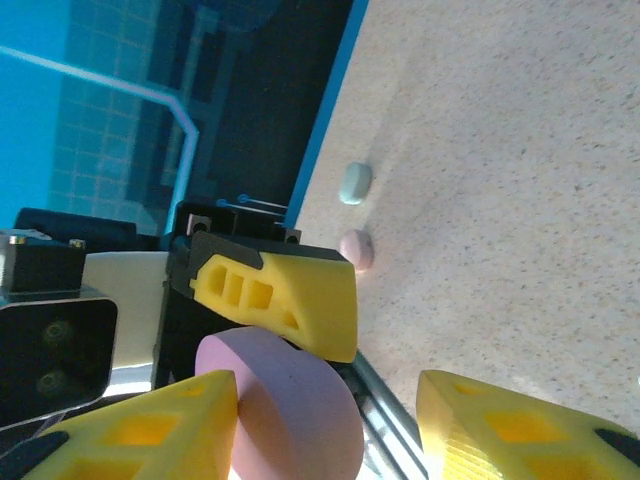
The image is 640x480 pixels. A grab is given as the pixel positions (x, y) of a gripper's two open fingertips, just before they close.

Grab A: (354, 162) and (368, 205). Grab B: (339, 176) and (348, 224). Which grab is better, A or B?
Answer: A

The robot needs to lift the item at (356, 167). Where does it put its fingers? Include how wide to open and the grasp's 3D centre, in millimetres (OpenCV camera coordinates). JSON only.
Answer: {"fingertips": [[348, 212], [366, 155]], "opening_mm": 86, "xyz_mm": [53, -87, 573]}

